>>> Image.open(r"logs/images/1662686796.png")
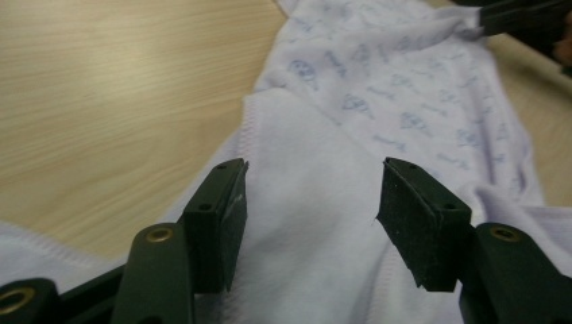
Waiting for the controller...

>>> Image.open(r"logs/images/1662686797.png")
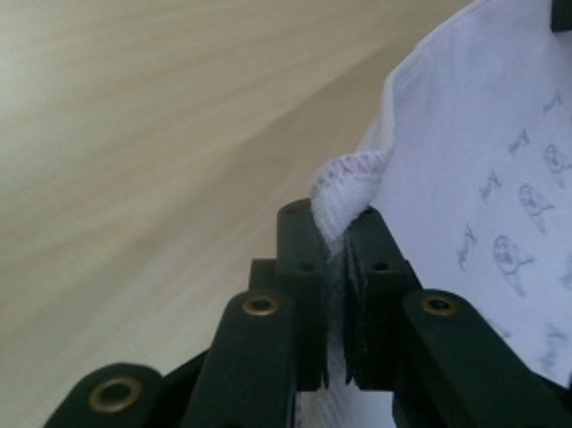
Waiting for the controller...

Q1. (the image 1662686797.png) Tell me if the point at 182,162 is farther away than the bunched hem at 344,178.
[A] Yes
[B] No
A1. A

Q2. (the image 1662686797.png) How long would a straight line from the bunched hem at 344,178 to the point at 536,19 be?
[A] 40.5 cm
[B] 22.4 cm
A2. B

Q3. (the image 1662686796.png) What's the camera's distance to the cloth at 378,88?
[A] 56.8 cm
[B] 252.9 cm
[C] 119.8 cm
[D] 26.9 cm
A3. D

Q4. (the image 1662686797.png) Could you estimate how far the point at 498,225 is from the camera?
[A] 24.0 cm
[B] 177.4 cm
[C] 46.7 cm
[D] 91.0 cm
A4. A

